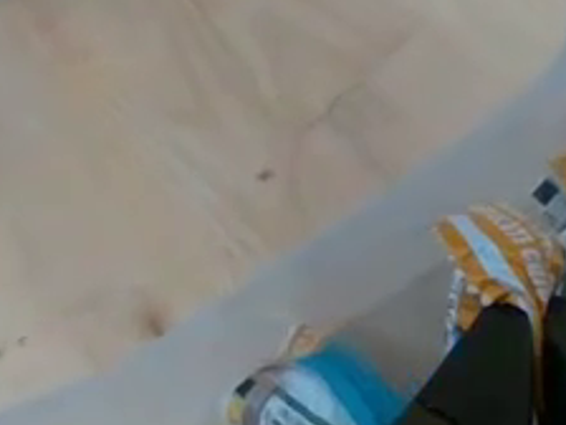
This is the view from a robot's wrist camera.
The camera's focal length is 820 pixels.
From the camera, how far is point (236, 254)? Use a full sentence. -> From the viewpoint of this photo, point (236, 254) is 23.6cm away.
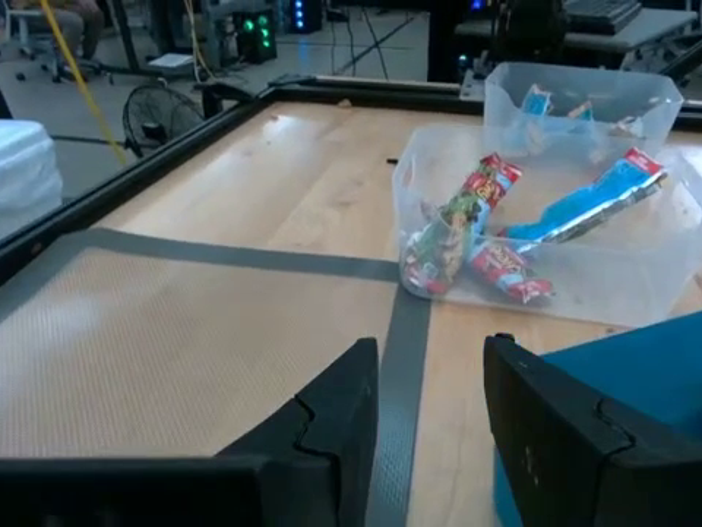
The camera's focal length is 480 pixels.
From the camera, how far is point (383, 482)? Use a full sentence. -> From the viewpoint of this photo, point (383, 482) is 22.1cm away.
